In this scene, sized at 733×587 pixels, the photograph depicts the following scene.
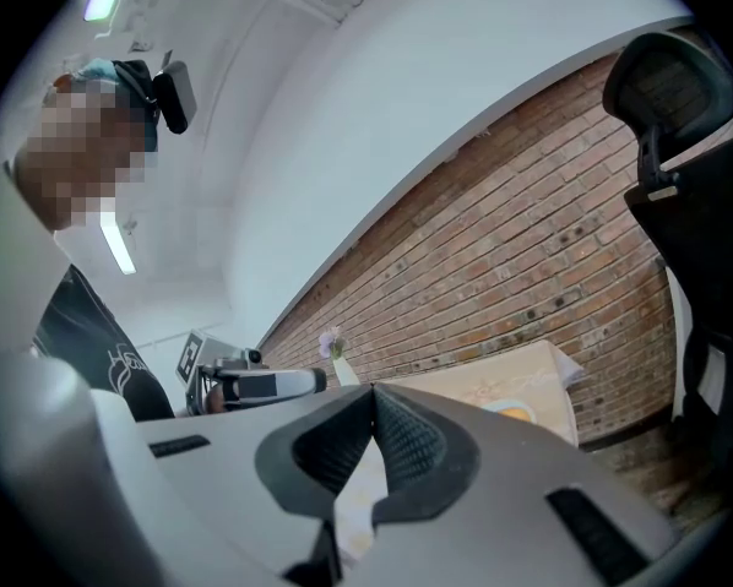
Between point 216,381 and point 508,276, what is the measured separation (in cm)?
79.7

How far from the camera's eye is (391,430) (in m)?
0.08

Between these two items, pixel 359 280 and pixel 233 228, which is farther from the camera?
pixel 233 228

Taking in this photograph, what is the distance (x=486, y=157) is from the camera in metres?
0.51

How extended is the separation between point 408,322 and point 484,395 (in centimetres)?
52.7

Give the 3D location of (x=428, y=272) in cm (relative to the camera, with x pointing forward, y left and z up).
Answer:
(76.6, -26.6, 9.0)

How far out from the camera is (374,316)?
1016 mm

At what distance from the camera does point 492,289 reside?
608 mm

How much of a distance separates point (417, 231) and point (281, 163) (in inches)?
43.98

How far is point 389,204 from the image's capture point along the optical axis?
73.4cm

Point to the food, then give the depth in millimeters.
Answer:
(512, 409), 266 millimeters

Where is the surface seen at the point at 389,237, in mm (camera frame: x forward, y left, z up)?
(854, -107, 269)

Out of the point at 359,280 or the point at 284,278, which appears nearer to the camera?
the point at 359,280

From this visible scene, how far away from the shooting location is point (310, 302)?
141.0cm

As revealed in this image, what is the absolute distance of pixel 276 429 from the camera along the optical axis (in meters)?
0.05

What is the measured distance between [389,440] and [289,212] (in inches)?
51.62

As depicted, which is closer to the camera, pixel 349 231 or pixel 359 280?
pixel 349 231

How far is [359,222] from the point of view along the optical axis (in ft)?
2.55
